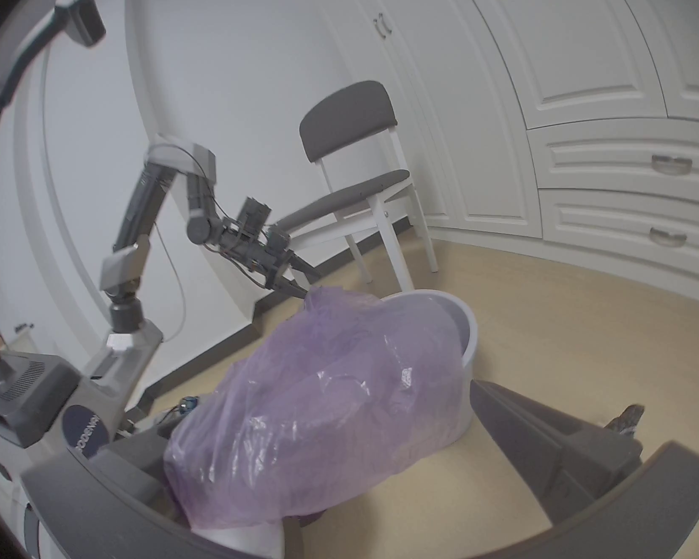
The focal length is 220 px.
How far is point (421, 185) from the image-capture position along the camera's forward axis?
39.78 inches

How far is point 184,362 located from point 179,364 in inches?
1.48

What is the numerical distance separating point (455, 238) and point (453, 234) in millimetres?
21

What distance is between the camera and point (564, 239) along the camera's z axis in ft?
1.63

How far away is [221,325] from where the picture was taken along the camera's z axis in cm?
99.0

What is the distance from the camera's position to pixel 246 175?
1072 mm

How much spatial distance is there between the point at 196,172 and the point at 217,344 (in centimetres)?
91.5

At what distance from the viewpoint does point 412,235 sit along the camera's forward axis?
1374 mm

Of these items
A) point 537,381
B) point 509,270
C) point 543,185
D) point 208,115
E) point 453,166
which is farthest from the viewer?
point 208,115

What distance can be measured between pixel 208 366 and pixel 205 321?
264 millimetres

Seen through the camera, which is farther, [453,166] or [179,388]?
[179,388]

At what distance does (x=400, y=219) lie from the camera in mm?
1481

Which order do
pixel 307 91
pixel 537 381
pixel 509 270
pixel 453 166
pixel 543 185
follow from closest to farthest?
1. pixel 537 381
2. pixel 543 185
3. pixel 509 270
4. pixel 453 166
5. pixel 307 91

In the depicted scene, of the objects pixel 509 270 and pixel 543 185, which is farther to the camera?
pixel 509 270

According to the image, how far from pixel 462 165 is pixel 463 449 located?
2.929 feet

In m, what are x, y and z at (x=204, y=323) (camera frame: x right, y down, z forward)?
(-0.714, 0.213, 0.961)

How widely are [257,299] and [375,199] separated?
1.08 meters

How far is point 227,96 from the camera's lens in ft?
2.95

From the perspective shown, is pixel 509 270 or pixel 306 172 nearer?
pixel 509 270

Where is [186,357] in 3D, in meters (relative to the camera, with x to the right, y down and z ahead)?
(-0.868, 0.410, 0.974)

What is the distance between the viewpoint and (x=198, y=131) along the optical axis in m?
0.91

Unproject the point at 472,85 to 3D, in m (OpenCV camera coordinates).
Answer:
(0.378, -0.618, 0.486)

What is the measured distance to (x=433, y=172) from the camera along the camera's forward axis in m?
0.88
